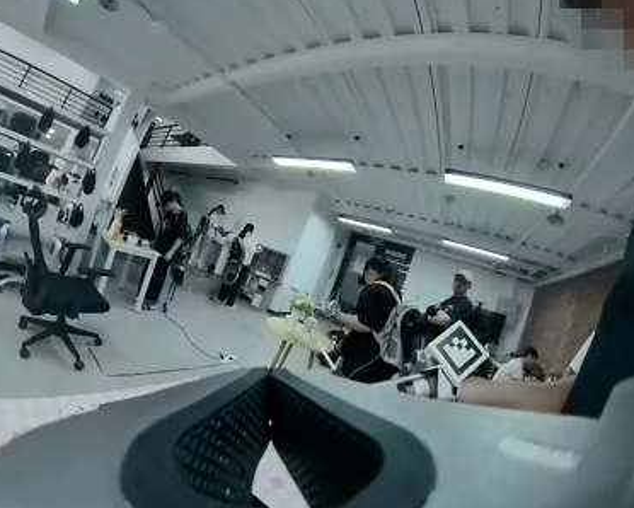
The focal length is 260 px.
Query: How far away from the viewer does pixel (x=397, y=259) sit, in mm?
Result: 5283
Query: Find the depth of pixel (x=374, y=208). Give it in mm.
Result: 5093
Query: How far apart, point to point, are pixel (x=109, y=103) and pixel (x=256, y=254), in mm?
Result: 7613
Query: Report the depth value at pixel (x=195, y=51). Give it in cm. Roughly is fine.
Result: 171
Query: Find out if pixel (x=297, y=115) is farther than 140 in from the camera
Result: No.
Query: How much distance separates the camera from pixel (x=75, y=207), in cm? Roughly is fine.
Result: 196
